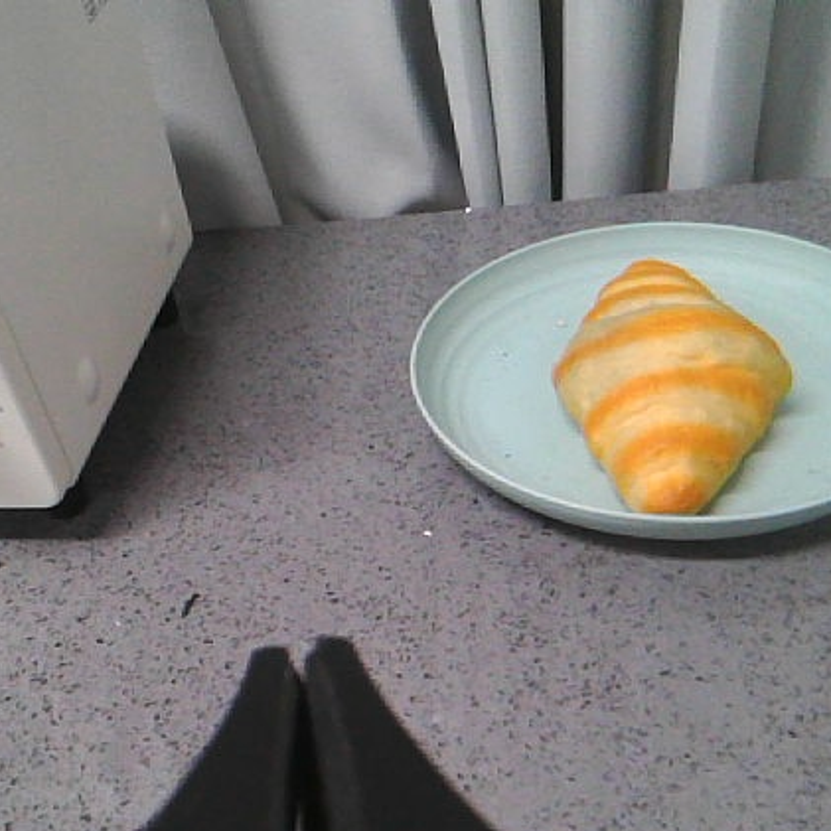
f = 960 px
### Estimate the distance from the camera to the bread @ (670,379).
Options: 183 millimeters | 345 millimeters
345 millimeters

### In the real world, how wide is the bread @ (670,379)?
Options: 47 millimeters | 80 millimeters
80 millimeters

